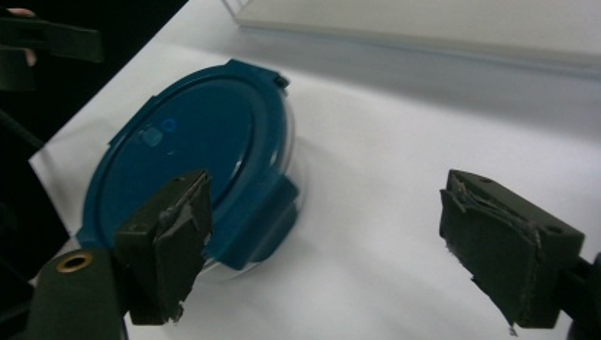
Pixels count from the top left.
**Which of point (129, 105) and point (406, 323) is at the front, depth-wise?
[A] point (129, 105)
[B] point (406, 323)**
[B]

**Please report the distance between the lens and point (481, 14).
[A] 21.3 centimetres
[B] 10.5 centimetres**
[A]

**How far does the camera sit from point (596, 148)?
[A] 6.4 centimetres
[B] 10.1 centimetres
[C] 24.9 centimetres
[D] 15.8 centimetres**
[D]

